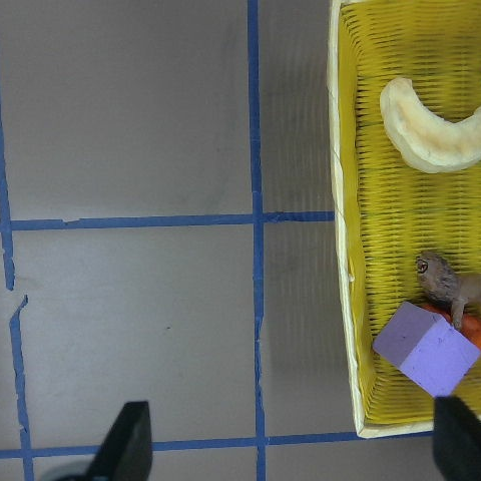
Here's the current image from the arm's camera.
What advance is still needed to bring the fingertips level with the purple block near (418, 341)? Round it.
about 0.24 m
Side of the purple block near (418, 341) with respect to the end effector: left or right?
right
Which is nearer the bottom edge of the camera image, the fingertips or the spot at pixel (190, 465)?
the spot at pixel (190, 465)
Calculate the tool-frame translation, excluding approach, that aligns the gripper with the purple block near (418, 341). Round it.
0.13 m to the right / 0.06 m down
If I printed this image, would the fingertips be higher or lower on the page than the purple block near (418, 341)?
lower
